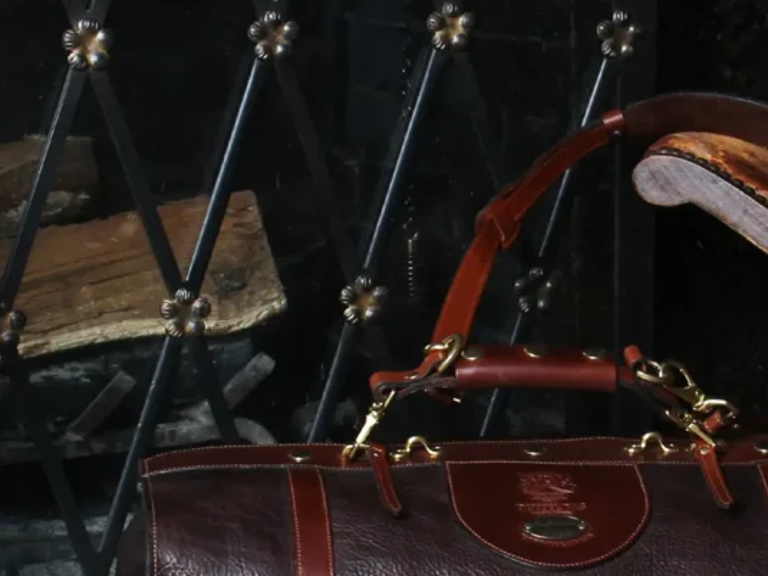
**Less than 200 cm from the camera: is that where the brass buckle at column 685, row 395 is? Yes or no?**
Yes

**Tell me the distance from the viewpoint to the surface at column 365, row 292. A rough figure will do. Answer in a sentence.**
The surface at column 365, row 292 sits 199 cm from the camera.

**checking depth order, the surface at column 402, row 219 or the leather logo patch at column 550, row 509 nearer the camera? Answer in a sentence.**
The surface at column 402, row 219 and the leather logo patch at column 550, row 509 differ in depth, and the closer of them is the leather logo patch at column 550, row 509.

